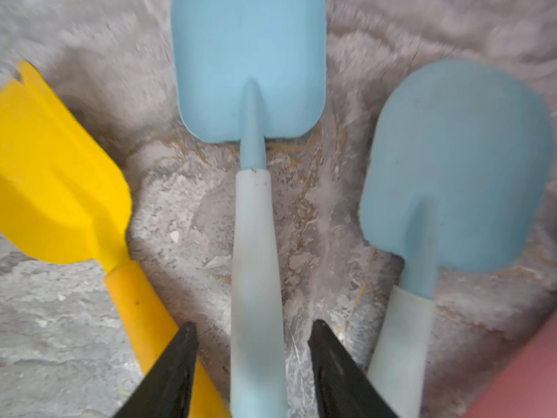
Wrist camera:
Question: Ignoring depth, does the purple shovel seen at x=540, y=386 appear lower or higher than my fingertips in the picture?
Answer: lower

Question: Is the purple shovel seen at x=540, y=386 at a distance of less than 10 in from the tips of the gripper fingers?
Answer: yep

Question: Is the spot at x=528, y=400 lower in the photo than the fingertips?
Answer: yep

